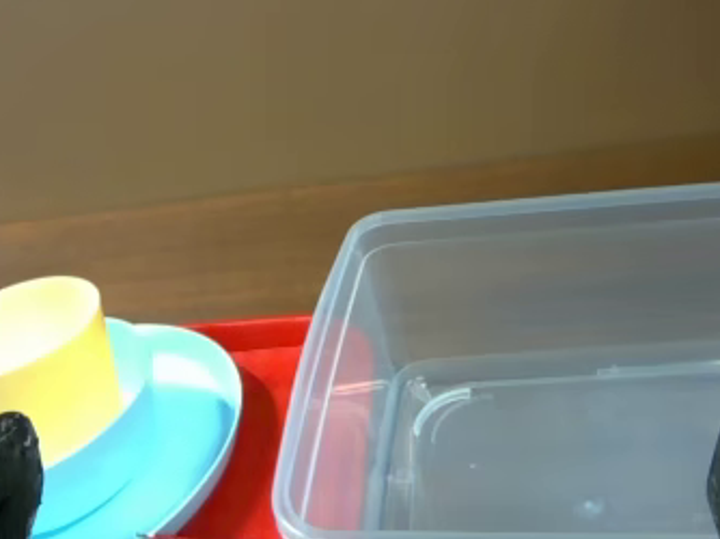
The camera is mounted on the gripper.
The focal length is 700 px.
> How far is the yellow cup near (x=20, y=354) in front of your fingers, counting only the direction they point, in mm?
180 mm
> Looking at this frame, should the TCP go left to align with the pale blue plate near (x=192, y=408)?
yes
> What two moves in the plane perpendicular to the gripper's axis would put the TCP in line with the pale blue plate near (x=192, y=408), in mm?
98 mm to the left and 187 mm down
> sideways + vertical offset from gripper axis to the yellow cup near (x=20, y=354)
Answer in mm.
160 mm to the left and 124 mm down
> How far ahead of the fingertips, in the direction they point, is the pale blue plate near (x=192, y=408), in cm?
21.7 cm
